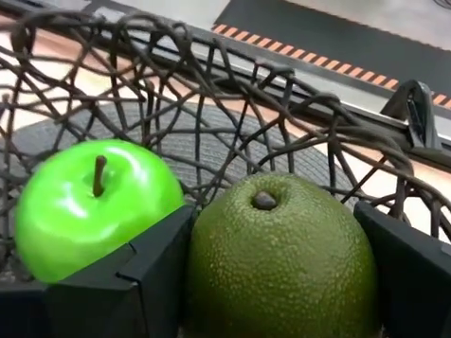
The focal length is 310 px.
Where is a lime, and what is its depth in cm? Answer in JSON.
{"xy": [278, 256], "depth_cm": 7.7}
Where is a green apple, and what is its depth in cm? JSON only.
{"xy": [94, 204], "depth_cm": 13.9}
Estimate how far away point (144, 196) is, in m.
0.15
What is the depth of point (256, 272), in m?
0.08
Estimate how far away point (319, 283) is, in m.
0.08
